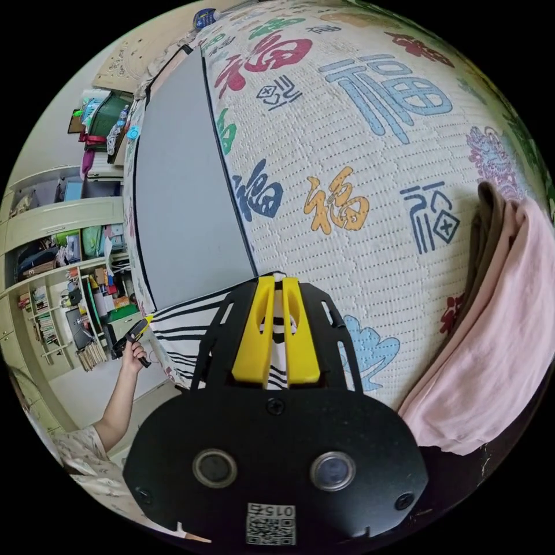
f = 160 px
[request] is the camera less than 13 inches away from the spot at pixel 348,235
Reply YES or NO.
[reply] YES
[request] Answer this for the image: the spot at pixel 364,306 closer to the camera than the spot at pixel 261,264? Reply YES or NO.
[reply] YES
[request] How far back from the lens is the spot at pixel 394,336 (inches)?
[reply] 7.4
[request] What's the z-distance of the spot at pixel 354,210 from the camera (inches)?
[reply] 7.0
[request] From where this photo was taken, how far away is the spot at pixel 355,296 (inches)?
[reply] 8.1
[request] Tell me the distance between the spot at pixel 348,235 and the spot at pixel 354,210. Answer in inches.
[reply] 1.3
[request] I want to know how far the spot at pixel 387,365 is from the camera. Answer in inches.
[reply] 7.9
